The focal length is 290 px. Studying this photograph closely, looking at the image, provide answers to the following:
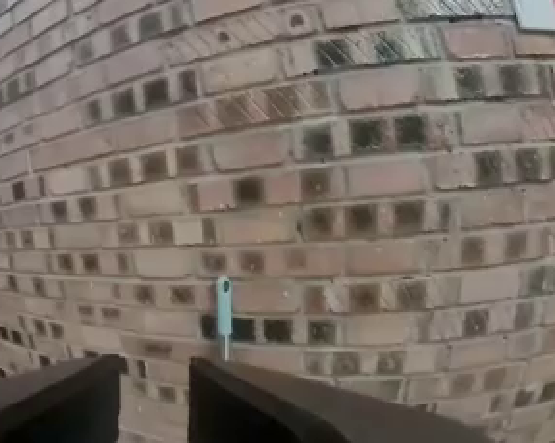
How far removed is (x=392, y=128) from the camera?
43.1cm

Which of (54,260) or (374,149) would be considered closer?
(374,149)

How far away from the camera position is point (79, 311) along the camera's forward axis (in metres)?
0.524

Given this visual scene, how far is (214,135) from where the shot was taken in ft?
1.451

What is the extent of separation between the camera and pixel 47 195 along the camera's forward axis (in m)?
0.477

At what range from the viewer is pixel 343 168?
1.461ft

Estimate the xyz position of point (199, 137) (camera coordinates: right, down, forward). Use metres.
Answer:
(-0.118, -0.135, 0.443)

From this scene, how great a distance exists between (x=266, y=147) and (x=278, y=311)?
0.870 ft

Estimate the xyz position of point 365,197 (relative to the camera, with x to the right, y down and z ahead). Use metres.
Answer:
(0.129, -0.034, 0.452)

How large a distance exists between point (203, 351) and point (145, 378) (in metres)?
0.171

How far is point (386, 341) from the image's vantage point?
0.492m

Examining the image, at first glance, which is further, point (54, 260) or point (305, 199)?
point (54, 260)

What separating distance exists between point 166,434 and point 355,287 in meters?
0.547

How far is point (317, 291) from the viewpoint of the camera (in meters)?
0.482

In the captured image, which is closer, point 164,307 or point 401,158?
point 401,158

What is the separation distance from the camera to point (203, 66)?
0.421 metres

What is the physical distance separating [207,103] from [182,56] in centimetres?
9.1

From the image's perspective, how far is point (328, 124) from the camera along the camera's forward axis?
43.4 cm

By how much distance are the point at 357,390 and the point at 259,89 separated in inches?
20.90

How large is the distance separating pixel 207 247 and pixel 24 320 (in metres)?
0.589

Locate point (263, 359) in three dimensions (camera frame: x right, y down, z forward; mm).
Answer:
(-14, 247, 512)
